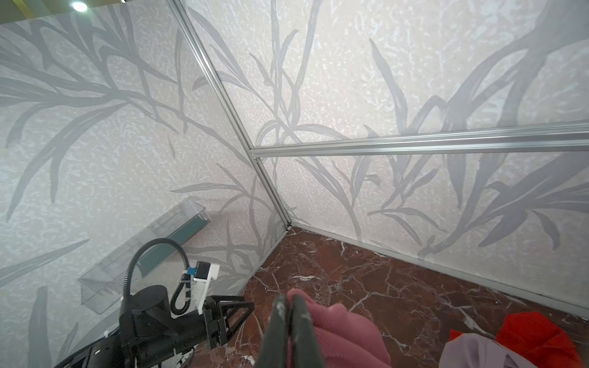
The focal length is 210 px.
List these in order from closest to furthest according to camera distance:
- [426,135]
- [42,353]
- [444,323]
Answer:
[426,135]
[444,323]
[42,353]

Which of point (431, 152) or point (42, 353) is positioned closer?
point (431, 152)

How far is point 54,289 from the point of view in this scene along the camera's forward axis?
1.782 feet

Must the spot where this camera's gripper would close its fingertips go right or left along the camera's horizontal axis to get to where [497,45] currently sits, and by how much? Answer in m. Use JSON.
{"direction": "right", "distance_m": 0.319}

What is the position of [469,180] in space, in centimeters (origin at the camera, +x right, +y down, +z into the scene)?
(39.2, -1.0, 44.2)

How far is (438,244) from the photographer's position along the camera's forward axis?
583mm

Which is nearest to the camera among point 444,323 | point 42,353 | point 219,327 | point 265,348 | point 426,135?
point 265,348

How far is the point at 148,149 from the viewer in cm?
65.8

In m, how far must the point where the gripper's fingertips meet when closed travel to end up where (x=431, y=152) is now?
0.454

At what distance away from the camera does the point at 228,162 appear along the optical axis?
2.775 feet

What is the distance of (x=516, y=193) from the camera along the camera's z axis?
404 millimetres

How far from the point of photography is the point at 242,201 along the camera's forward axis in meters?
0.907

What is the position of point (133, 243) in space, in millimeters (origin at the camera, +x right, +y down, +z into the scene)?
(-480, 172, 650)

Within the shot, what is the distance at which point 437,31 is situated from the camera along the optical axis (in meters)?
0.343

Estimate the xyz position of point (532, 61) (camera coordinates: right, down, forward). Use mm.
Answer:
(357, -169, 302)

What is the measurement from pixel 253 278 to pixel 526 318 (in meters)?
0.777

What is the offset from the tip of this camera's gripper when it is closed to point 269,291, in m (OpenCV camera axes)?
(-0.064, 0.323, 0.683)

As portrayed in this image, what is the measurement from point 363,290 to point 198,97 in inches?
32.39

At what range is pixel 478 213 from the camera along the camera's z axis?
470mm

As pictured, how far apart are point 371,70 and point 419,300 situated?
0.558 m

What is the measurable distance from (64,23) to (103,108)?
0.192 meters

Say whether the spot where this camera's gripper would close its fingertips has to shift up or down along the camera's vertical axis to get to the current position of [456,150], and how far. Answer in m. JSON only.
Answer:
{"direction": "up", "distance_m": 0.112}

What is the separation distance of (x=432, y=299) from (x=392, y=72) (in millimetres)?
538

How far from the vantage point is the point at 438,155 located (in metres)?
0.452

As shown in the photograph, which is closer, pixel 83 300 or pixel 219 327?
pixel 219 327

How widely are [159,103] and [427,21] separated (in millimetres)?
721

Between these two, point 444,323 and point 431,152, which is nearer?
point 431,152
